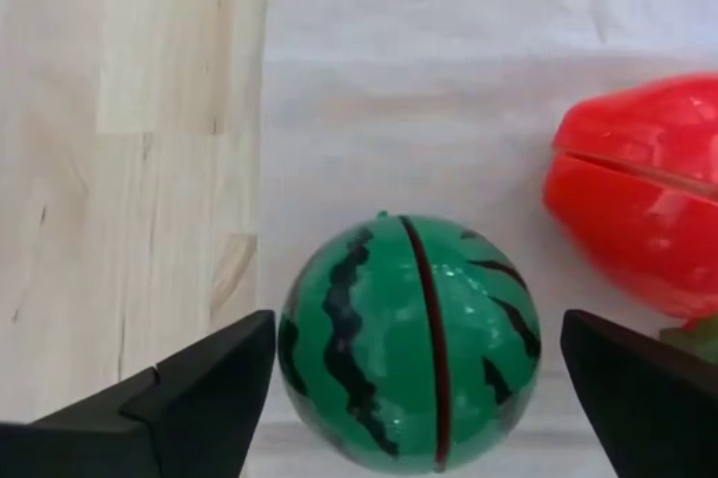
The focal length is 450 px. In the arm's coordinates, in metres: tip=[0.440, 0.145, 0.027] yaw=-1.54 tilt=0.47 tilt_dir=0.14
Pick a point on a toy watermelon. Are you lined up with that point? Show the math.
Toy watermelon: at (411, 342)
Going straight down, the gripper lands at: (427, 327)
Offset right in the picture: about -0.004 m
Offset up in the picture: about -0.002 m
Picture right, in the arm's axes = (cos(yaw), sin(yaw)) = (cos(-1.54), sin(-1.54)) = (0.031, -1.000)
Picture up, in the arm's axes = (-sin(yaw), cos(yaw)) = (1.000, 0.031)
Move = offset right * picture right + offset up * picture up = -0.004 * (0.031, -1.000) + (-0.002) * (1.000, 0.031) = (-0.002, 0.004) m
Target = tip + move = (0.440, 0.145) + (-0.002, 0.004) = (0.438, 0.149) m
Length of the move = sqrt((-0.002)^2 + 0.004^2) = 0.004 m
Lined up (within 0.02 m)? 0.004 < 0.02, so yes
